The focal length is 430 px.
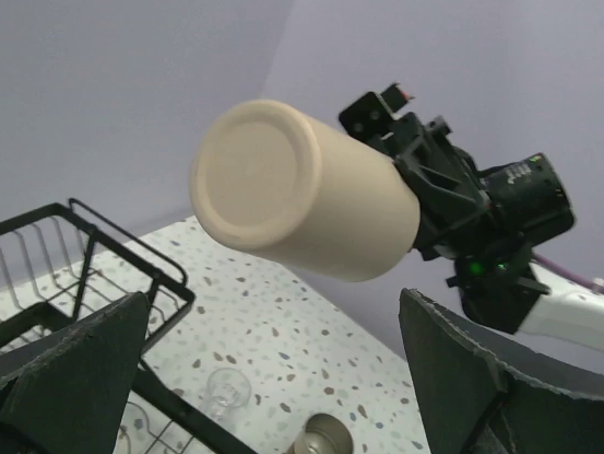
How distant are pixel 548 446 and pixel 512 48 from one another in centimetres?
74.4

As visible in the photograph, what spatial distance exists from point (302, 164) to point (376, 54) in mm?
709

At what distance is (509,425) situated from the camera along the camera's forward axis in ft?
0.243

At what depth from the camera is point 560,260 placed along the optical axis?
721mm

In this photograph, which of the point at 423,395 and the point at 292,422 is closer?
the point at 423,395

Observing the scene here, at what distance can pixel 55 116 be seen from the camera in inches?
22.41

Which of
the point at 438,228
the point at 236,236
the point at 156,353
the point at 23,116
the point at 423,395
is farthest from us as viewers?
the point at 156,353

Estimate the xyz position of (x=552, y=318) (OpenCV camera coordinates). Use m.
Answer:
(0.239, 0.088, 0.406)

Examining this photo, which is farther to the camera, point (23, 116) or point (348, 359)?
point (348, 359)

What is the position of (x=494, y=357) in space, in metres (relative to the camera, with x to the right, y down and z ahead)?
(0.039, 0.026, 0.086)

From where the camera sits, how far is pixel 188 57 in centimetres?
70.7

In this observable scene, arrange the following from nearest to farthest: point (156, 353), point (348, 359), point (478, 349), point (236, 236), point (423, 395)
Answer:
point (478, 349), point (423, 395), point (236, 236), point (156, 353), point (348, 359)

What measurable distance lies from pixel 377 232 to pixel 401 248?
3.5 cm

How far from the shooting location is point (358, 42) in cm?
79.9

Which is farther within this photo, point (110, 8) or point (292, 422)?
point (292, 422)

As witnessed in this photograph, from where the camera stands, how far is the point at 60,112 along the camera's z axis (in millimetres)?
574

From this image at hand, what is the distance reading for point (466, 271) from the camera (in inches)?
15.79

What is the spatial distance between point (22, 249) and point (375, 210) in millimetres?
652

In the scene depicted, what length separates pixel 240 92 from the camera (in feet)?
2.899

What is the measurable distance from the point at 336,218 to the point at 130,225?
0.756 meters

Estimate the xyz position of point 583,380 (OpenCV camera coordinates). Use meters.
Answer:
(0.047, 0.026, 0.071)

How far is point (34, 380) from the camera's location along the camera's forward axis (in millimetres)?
82

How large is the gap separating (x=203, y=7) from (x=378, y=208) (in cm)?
60.8
